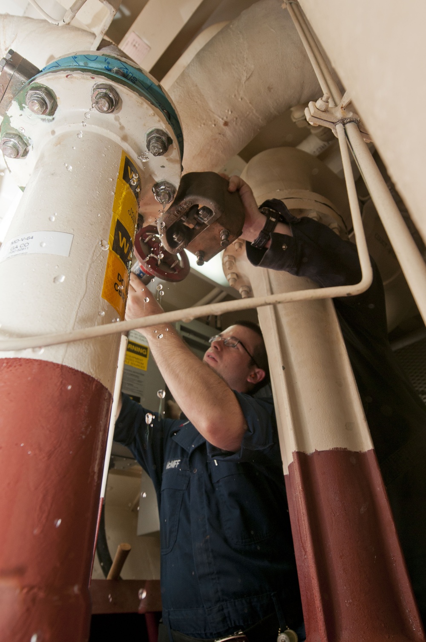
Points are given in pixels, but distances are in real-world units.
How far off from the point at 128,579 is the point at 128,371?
0.83 metres

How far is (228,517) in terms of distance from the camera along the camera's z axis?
1069 mm

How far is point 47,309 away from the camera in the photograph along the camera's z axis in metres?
0.44

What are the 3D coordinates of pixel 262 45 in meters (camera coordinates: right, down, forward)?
(0.14, -0.78, 1.07)

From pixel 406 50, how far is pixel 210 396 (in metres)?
0.87

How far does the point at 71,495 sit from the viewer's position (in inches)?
14.4

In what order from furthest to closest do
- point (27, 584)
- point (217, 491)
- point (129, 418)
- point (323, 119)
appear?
point (129, 418)
point (217, 491)
point (323, 119)
point (27, 584)

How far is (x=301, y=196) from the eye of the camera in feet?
4.05

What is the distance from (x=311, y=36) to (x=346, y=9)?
1.75ft

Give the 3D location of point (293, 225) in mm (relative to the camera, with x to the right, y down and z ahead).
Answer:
(226, -268, 1053)

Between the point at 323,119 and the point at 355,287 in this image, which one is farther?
the point at 323,119

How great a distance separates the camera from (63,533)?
35 cm

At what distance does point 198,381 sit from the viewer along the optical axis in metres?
1.07

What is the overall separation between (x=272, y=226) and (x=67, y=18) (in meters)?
0.66

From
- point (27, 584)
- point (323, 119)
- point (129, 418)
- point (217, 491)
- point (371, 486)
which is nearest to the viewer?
point (27, 584)

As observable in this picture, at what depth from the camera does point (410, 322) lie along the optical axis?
1753 mm

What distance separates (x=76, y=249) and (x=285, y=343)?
1.96 feet

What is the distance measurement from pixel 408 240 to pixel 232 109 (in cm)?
96

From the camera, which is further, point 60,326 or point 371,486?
point 371,486

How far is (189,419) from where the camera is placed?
3.50 ft

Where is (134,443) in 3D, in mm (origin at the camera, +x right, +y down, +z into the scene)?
(-300, 469, 1439)

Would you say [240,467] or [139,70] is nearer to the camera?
[139,70]

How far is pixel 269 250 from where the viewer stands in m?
1.00
